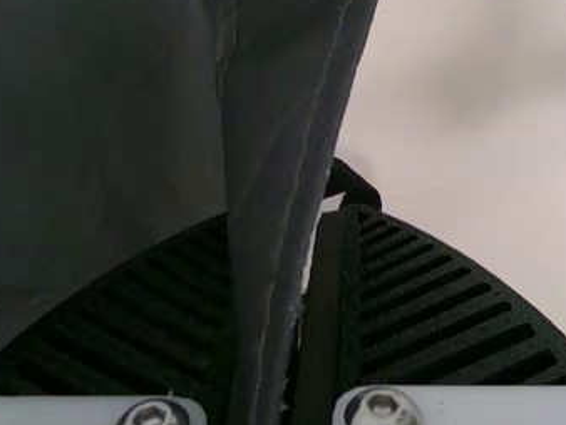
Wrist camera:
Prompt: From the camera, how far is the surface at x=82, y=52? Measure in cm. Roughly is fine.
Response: 27cm

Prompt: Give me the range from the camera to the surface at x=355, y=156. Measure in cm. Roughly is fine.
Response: 37cm

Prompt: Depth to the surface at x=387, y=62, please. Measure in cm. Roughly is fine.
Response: 39cm

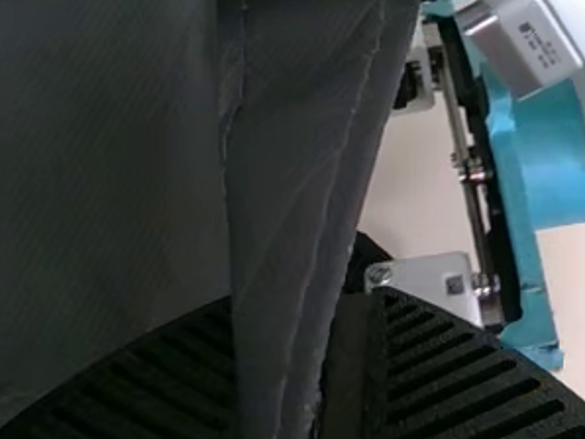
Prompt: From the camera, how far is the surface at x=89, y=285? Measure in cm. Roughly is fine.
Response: 26cm

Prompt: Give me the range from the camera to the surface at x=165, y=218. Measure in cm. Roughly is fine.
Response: 27cm

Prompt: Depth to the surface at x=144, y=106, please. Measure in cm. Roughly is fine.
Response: 28cm

